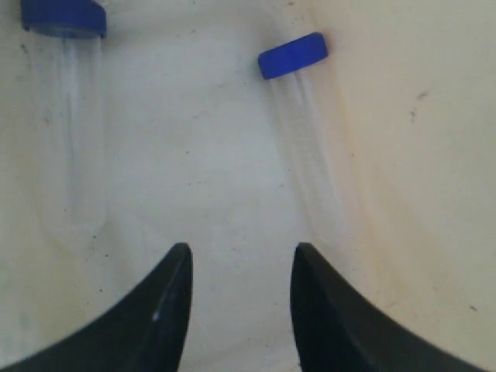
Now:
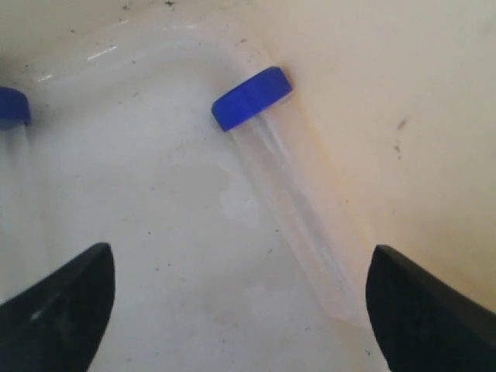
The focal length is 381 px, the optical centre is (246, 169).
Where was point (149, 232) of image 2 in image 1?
[187, 153]
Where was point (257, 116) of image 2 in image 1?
[296, 72]
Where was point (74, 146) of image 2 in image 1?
[134, 69]
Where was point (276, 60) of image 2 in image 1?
[318, 26]
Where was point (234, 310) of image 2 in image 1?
[245, 226]
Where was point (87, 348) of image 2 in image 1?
on the gripper
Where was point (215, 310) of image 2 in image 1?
[231, 223]
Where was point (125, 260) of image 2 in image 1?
[164, 172]
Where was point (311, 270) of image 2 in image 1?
[312, 204]
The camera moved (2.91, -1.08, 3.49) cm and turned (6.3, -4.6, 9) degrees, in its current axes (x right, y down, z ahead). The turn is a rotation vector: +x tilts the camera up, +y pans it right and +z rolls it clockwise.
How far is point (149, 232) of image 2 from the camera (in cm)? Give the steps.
In image 1: (187, 153)
Lens distortion: small
With the camera's turn undone = (187, 153) rotated by (-6.3, 4.6, -9) degrees = (219, 202)
Parallax in x = 219 − 149 = 70 px
Pixels from centre = 219 − 246 = -27 px
Depth = (focal length × move right − pixels from centre × move ahead) / parallax = (381 × 2.91 − (-27) × 3.49) / 70 = (1108.71 − (-94.23)) / 70 = 1202.94 / 70 = 17.2 cm
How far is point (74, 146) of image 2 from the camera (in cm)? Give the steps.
In image 1: (134, 69)
Lens distortion: small
With the camera's turn undone = (134, 69) rotated by (-6.3, 4.6, -9) degrees = (158, 130)
Parallax in x = 158 − 74 = 84 px
Pixels from centre = 158 − 246 = -88 px
Depth = (focal length × move right − pixels from centre × move ahead) / parallax = (381 × 2.91 − (-88) × 3.49) / 84 = (1108.71 − (-307.12)) / 84 = 1415.83 / 84 = 16.9 cm
